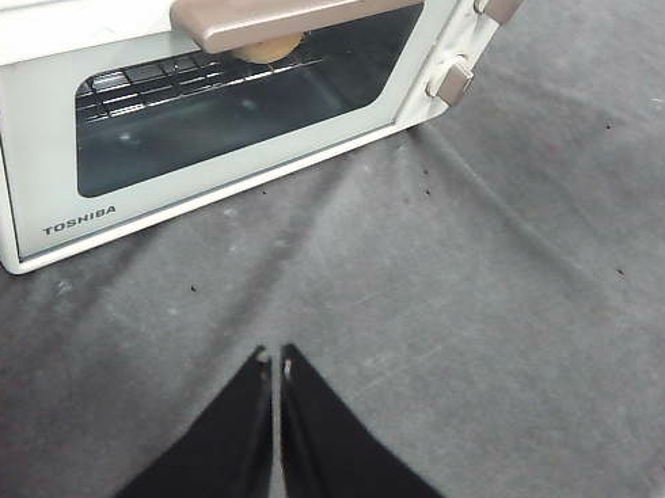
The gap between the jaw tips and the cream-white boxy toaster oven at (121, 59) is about eighteen centimetres.
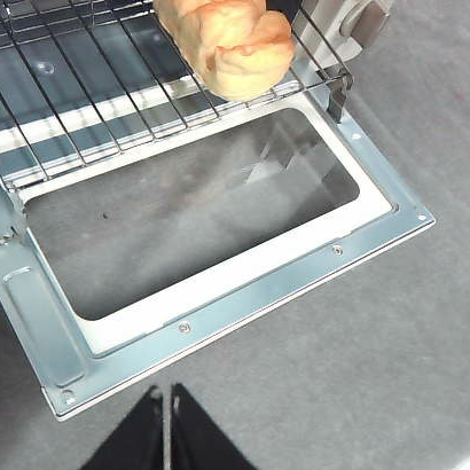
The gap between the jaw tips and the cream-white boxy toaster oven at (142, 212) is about twenty-five centimetres.
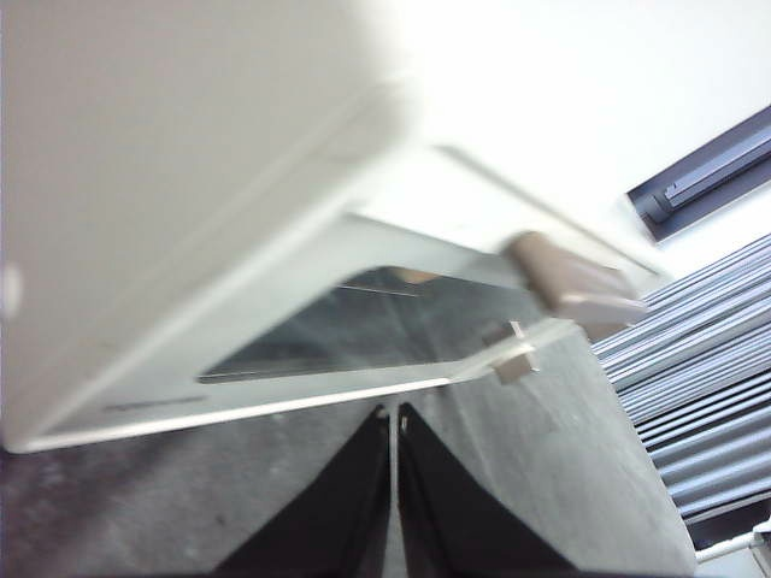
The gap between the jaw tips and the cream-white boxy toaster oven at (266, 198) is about six centimetres.
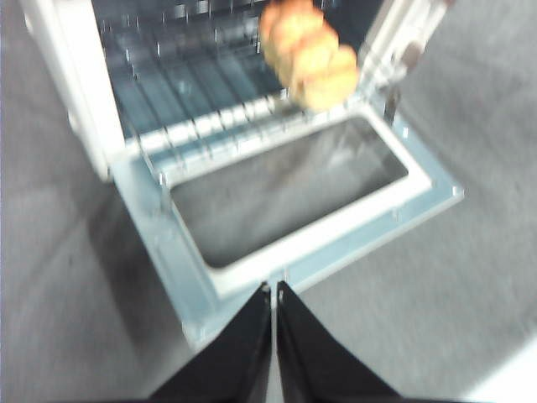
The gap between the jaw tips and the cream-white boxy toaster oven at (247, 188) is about twenty-five centimetres.
